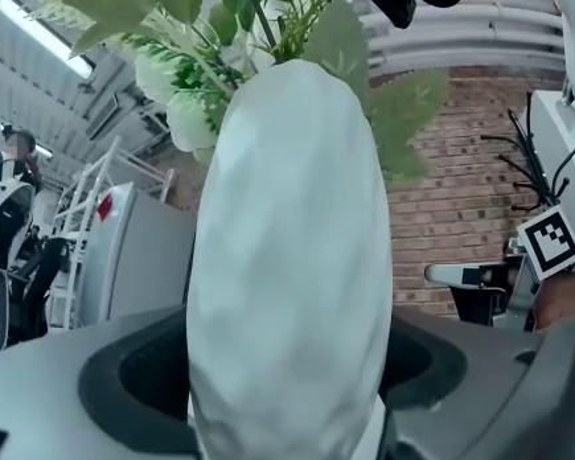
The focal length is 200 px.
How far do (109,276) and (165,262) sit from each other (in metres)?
0.349

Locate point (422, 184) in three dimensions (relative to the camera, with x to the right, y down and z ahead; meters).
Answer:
(0.686, -0.218, 0.893)

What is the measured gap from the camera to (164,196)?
1.573 meters

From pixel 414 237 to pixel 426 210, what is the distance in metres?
0.146

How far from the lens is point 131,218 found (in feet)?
2.889

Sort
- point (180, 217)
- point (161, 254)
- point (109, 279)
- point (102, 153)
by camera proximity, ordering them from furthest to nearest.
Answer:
point (102, 153), point (180, 217), point (161, 254), point (109, 279)

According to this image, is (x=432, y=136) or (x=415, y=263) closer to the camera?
(x=415, y=263)

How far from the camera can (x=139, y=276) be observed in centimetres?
92.1

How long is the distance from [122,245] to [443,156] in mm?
1740

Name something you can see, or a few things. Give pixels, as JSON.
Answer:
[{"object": "white vase", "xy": [288, 283]}]

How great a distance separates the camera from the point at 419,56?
95.3 centimetres

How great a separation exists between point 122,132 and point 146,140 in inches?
12.88

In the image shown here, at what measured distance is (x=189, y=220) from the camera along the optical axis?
1.261 metres

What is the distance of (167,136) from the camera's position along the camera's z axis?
2075 mm

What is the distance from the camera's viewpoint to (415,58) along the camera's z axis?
3.217 feet

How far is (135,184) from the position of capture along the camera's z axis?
1.599m

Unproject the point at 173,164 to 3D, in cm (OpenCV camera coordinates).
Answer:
(-117.1, -66.0, 180.1)

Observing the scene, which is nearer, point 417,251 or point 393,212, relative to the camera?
point 417,251
